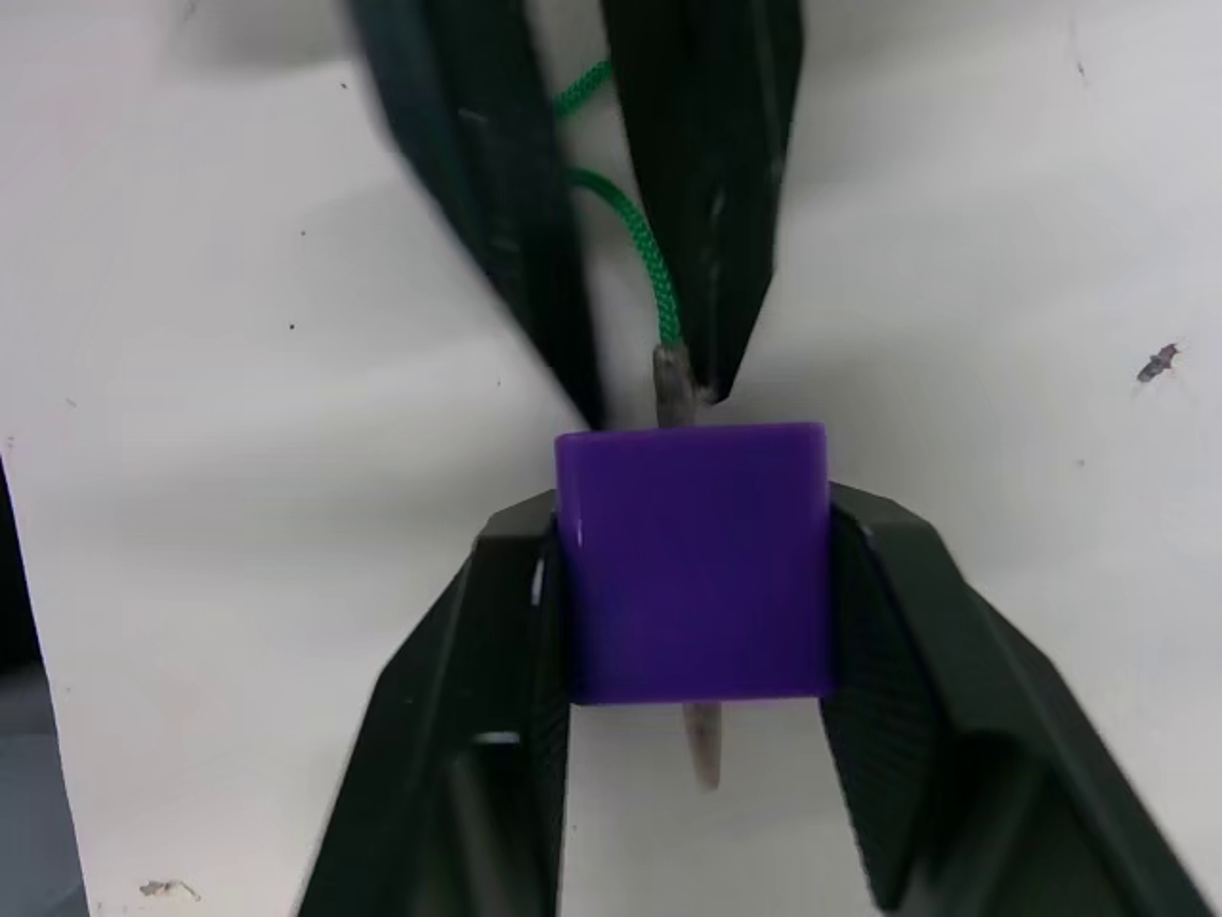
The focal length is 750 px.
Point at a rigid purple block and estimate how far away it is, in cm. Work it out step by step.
Pixel: (694, 526)
Edges: (690, 428), (700, 701)
Size in the image = sqrt((700 - 690)**2 + (701 - 428)**2) = 273 px
Physical size ~ 2.8 cm
Distance from the camera = focal length * physical size / size in the image = 750 * 2.8 / 273 = 7.7 cm
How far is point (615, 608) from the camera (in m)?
0.078
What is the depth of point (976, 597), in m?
0.067
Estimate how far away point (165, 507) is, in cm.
10.5
